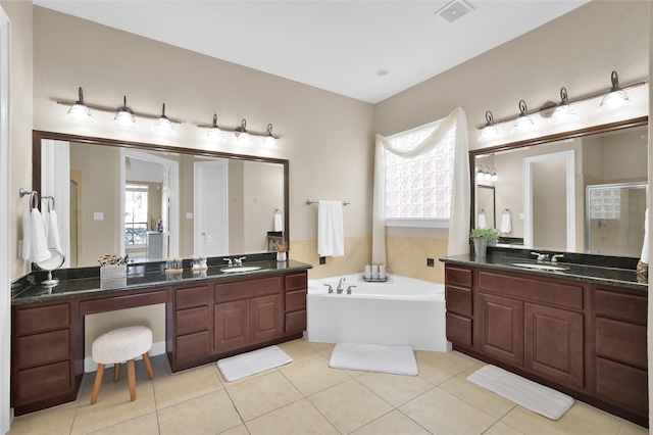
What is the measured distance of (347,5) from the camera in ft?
7.83

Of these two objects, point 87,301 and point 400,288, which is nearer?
point 87,301

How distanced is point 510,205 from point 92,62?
400cm

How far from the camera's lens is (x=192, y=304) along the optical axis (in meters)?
2.53

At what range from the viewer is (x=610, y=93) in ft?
7.34

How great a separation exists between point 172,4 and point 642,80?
11.7 feet

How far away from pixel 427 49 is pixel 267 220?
2.42m

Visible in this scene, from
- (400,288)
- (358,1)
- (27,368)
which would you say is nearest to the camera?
(27,368)

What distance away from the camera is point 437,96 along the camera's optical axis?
11.6 feet

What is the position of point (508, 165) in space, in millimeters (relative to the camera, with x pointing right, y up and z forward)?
(1802, 510, 2988)

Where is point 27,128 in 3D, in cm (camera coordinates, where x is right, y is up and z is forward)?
(-220, 66, 222)

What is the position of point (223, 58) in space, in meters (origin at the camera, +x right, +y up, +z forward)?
(-1.08, 1.67, 3.17)

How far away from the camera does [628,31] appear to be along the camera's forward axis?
2227 millimetres

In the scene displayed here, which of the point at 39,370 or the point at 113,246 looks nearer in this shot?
the point at 39,370

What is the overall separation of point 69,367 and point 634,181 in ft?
13.9

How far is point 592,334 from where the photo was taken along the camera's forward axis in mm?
1998

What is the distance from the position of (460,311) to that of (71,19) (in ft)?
13.7

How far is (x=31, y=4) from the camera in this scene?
230 cm

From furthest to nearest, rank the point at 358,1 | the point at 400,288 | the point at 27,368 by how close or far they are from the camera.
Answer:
the point at 400,288 > the point at 358,1 > the point at 27,368

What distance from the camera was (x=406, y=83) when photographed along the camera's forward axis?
3715mm

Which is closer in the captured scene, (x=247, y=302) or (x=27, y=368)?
(x=27, y=368)

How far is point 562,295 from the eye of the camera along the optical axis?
7.01 feet

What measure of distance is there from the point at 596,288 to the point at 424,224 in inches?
71.7
